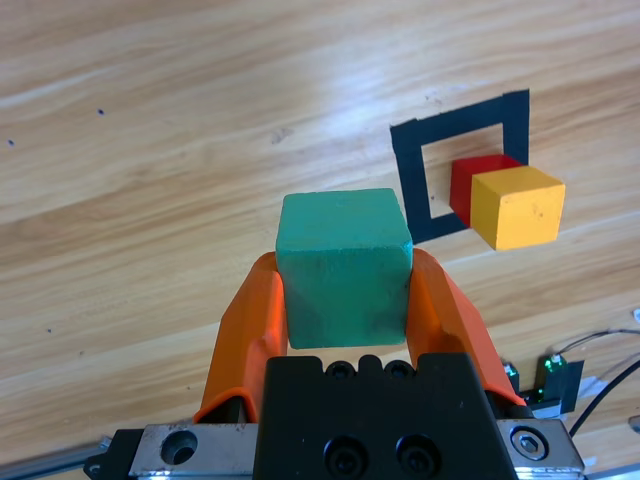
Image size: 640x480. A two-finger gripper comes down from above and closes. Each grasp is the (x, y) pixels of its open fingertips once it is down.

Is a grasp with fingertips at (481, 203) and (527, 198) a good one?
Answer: No

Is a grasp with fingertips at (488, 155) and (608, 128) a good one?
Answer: No

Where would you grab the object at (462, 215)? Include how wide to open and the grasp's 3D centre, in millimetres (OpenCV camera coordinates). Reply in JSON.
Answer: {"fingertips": [[440, 207], [567, 193]], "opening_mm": 89, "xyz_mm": [126, -29, 265]}

